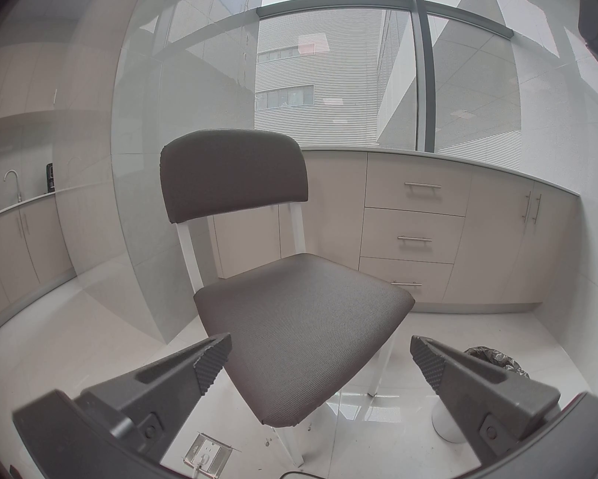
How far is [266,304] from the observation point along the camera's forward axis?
0.366 meters

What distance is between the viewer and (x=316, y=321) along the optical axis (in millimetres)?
315

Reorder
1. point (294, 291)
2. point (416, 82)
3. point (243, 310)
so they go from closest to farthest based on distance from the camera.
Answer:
point (243, 310), point (294, 291), point (416, 82)

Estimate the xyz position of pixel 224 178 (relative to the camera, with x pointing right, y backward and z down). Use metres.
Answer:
(-0.172, -0.419, -0.138)

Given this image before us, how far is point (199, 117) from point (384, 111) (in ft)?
3.472

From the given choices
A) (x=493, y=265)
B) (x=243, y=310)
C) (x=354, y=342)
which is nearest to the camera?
(x=354, y=342)

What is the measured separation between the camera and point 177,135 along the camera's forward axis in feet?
2.339

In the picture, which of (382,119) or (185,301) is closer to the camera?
(185,301)

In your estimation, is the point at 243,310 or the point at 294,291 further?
the point at 294,291

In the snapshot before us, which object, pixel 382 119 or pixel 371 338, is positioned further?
pixel 382 119

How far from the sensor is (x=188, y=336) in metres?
0.801

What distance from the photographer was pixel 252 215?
904 millimetres

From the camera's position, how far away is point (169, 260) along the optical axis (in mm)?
758

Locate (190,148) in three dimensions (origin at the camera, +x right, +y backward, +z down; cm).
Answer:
(-23.1, -36.0, -19.1)

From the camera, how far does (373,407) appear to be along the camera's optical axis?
47.7cm

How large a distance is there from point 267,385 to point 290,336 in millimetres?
91

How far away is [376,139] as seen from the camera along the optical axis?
1.086 meters

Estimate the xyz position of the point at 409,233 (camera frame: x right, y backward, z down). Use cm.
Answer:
(46.9, -73.8, -2.6)

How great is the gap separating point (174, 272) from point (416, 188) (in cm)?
109.8

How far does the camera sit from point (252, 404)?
0.180 meters

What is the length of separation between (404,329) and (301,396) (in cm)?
84.6

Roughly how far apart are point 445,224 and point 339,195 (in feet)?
1.566

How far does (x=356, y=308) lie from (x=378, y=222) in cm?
52.6
